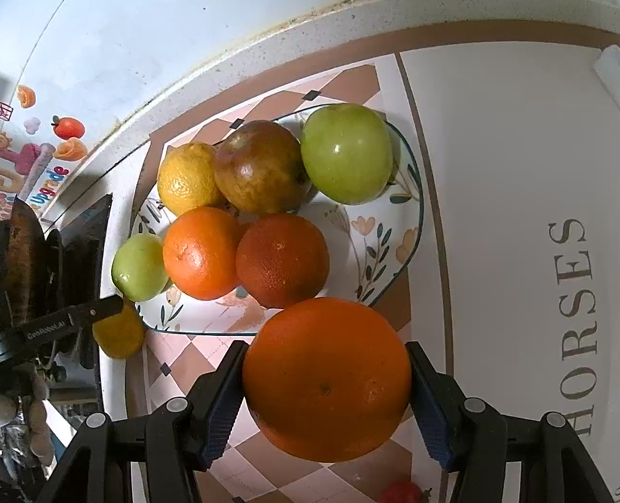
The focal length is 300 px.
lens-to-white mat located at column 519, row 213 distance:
0.15 metres
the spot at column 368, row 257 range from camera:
0.17 metres
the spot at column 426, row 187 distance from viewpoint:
0.18 metres
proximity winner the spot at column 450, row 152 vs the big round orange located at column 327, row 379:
The big round orange located at column 327, row 379
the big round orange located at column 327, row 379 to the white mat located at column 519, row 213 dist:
0.15 metres
